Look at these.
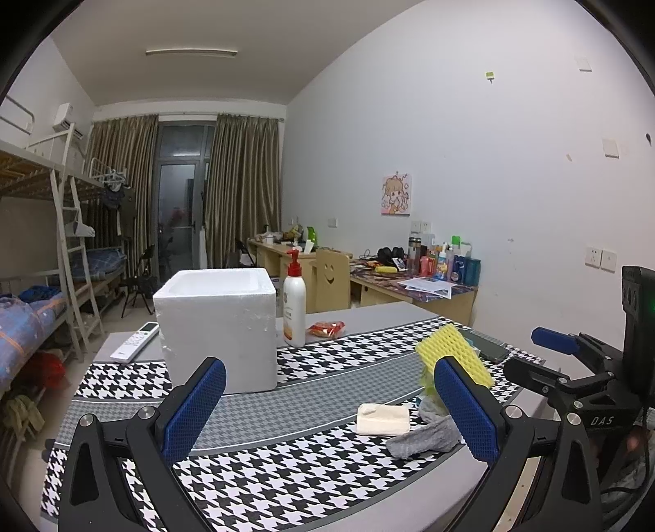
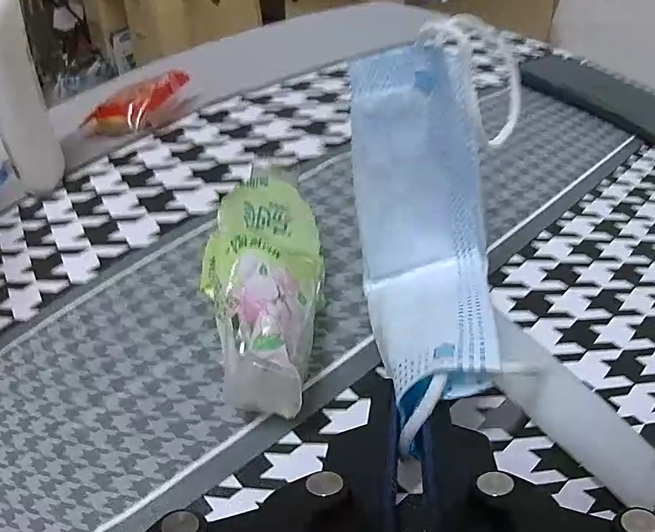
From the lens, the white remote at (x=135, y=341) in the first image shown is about 405 mm away.
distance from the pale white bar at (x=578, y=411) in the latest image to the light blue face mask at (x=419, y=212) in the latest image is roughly 85 mm
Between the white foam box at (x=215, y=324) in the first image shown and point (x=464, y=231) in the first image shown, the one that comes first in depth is the white foam box at (x=215, y=324) in the first image shown.
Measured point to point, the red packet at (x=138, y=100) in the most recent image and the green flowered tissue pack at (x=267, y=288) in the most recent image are 244 mm apart.
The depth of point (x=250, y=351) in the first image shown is 336 mm.
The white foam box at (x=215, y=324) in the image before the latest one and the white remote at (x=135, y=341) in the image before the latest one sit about 281 mm from each other.
